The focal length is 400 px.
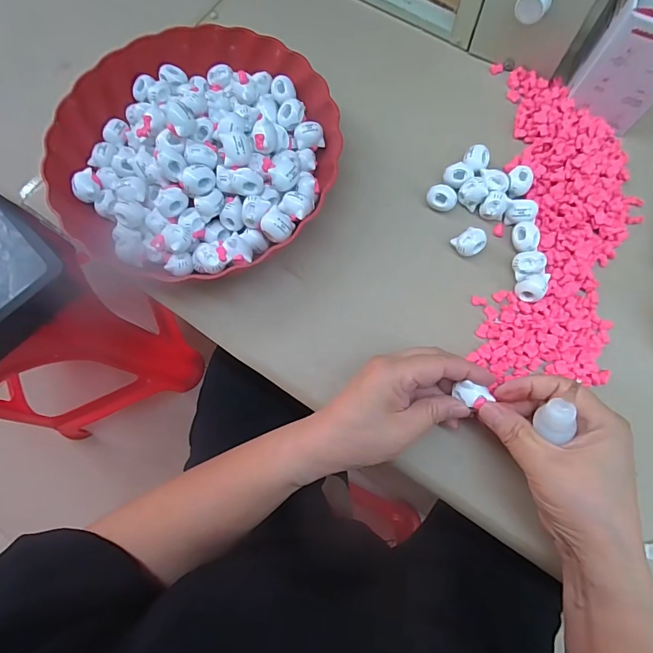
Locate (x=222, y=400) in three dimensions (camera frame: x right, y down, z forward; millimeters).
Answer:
(-145, 103, 559)

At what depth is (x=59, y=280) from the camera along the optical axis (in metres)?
0.628

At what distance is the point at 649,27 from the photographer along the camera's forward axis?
11.72 inches

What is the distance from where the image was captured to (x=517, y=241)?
34.4cm

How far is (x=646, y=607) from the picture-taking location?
0.749ft

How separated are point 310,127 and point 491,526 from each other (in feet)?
1.158

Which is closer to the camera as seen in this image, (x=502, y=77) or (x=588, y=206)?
(x=588, y=206)

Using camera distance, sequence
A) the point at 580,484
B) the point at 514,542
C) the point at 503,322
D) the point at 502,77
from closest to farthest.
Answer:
1. the point at 580,484
2. the point at 514,542
3. the point at 503,322
4. the point at 502,77

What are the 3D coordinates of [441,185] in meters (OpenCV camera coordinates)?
(0.100, -0.123, 0.353)

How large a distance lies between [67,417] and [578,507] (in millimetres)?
1045

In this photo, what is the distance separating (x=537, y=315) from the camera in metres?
0.330

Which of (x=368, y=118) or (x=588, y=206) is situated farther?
(x=368, y=118)

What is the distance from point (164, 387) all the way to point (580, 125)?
96.9 cm

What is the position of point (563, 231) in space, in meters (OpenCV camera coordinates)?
(0.203, -0.081, 0.347)

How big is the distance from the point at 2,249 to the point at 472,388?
68.2 centimetres

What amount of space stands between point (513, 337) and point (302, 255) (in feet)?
0.617

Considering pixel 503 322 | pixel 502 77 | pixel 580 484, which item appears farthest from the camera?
pixel 502 77

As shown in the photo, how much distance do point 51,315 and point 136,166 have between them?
43.5 cm

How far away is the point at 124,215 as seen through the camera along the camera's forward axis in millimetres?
335

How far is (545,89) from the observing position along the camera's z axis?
384 mm

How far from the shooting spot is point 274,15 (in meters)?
0.432

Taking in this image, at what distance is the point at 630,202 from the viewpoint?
360 millimetres

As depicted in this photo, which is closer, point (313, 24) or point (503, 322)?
point (503, 322)
